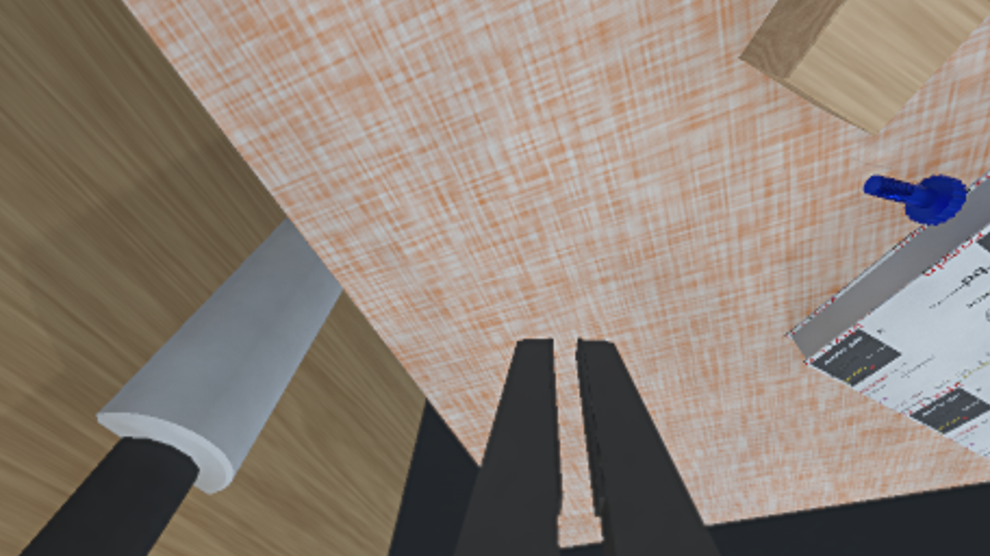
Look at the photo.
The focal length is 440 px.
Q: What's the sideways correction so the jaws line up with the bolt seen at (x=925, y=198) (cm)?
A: Right 14.6 centimetres
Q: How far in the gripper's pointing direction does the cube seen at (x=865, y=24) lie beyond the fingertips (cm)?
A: 6.2 centimetres
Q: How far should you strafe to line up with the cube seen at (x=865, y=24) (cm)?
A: Right 8.1 centimetres
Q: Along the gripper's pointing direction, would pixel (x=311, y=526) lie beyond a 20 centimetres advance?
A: Nope
